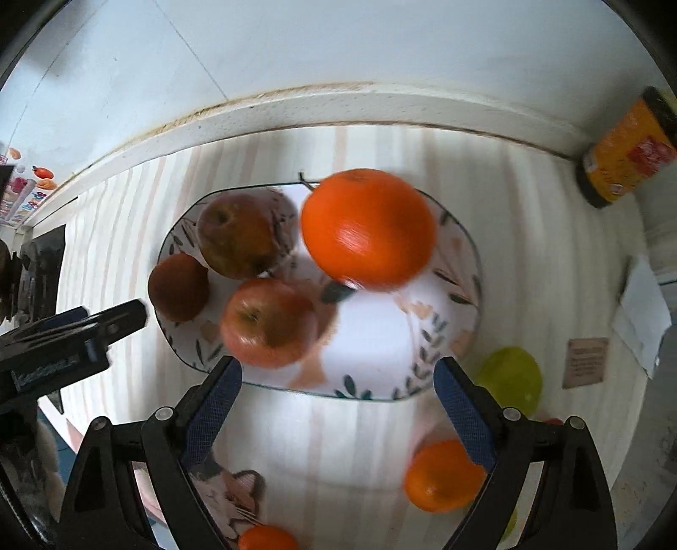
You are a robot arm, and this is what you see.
### Tell me how far into the scene the leaf-patterned plate @ 372,360 sits, measured from the camera. A rough figure will do.
7 inches.

### Along the viewing direction, how far away is the brownish apple @ 238,235? A rough figure will do.
6 inches.

### Who is nearer to the camera, the spot at pixel 150,357 or the red apple @ 268,322?
The red apple @ 268,322.

### Please tell me the depth of the spot at pixel 430,474 as seen from the camera. A rough figure will do.
5 inches.

